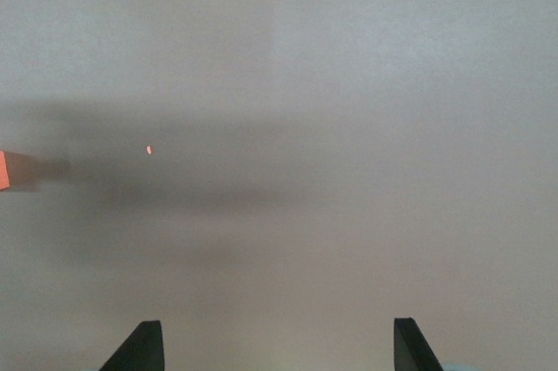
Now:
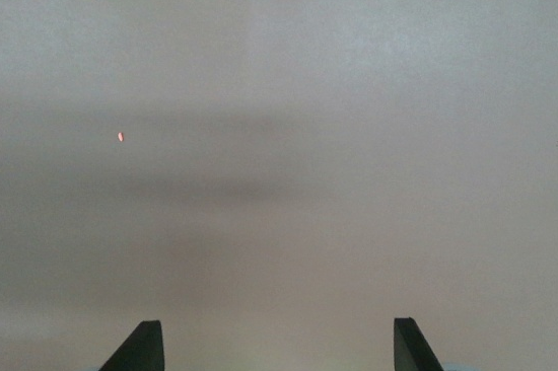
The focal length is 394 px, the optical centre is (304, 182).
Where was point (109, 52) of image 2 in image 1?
[136, 67]
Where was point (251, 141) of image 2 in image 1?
[277, 149]
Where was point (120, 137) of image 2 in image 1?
[148, 150]
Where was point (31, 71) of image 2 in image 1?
[62, 89]
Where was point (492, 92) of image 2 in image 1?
[519, 92]
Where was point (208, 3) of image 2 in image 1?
[232, 15]
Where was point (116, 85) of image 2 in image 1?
[143, 99]
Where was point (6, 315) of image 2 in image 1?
[42, 328]
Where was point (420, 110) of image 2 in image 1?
[446, 113]
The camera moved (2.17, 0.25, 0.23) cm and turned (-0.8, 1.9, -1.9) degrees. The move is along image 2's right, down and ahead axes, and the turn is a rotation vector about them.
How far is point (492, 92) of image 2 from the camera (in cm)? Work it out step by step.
Match in image 1: (519, 92)
Lens distortion: small
Corrected for the turn = (519, 92) rotated by (0.8, -1.9, 1.9) degrees = (506, 95)
Shift in x = 506 - 492 = 14 px
Pixels from centre = 506 - 304 = 202 px
Depth = (focal length * move right - pixels from centre * move ahead) / shift = (394 * 2.17 - 202 * 0.23) / 14 = (854.98 - 46.46) / 14 = 808.52 / 14 = 57.8 cm
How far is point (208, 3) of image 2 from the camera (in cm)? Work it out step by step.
Match in image 1: (232, 15)
Lens distortion: small
Corrected for the turn = (232, 15) rotated by (0.8, -1.9, 1.9) degrees = (224, 5)
Shift in x = 224 - 208 = 16 px
Pixels from centre = 224 - 304 = -80 px
Depth = (focal length * move right - pixels from centre * move ahead) / shift = (394 * 2.17 - (-80) * 0.23) / 16 = (854.98 - (-18.4)) / 16 = 873.38 / 16 = 54.6 cm
